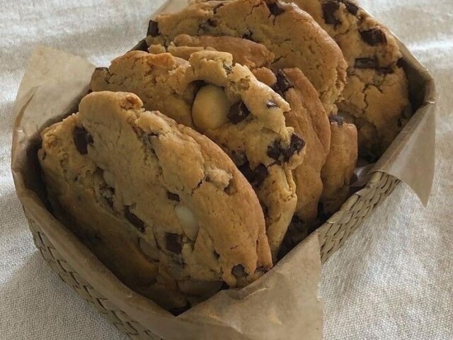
Input: Estimate depth: the chocolate chunk seen at <82, 139>. Reply in plain English.
Output: The distance between the camera and the chocolate chunk seen at <82, 139> comes out to 390 millimeters.
Input: Depth estimate for the white chocolate chip seen at <210, 108>, please. Reply in plain English.
Output: The distance between the lens and the white chocolate chip seen at <210, 108> is 382 millimeters.
Input: Where along the depth axis is the chocolate chip seen at <293, 147>, counting from the camera? Reply in plain English.
Output: Measured from the camera, the chocolate chip seen at <293, 147> is 376 millimeters away.
Input: Tell me which of the point at <8, 93> and the point at <192, 66> is more distant from the lens. Reply in plain English.
Output: Between the point at <8, 93> and the point at <192, 66>, the one lying at greater depth is the point at <8, 93>.
Input: Tell me the distance between the cookie seen at <156, 200> and the woven basket seen at <327, 231>. Reply in plain English.
Output: The estimated distance from the woven basket seen at <327, 231> to the cookie seen at <156, 200> is 76 millimeters.
